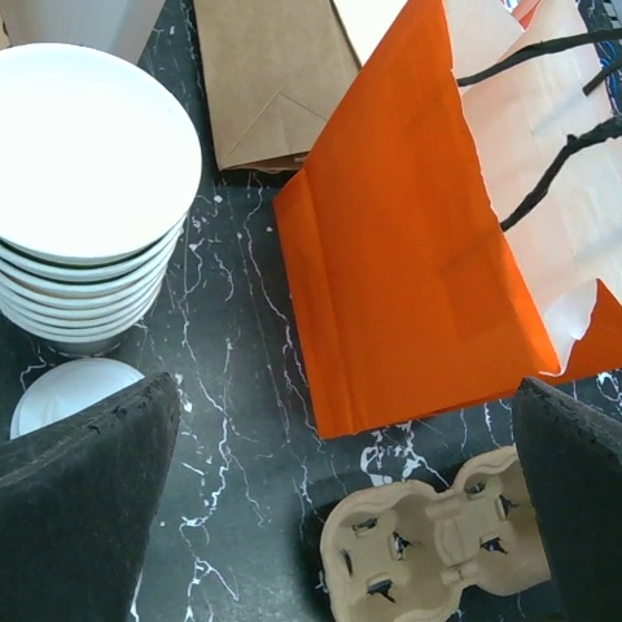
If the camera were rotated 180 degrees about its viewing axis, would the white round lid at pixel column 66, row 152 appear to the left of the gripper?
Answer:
no
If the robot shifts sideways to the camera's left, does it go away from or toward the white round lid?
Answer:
toward
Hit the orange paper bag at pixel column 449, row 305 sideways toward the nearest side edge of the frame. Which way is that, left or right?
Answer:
right
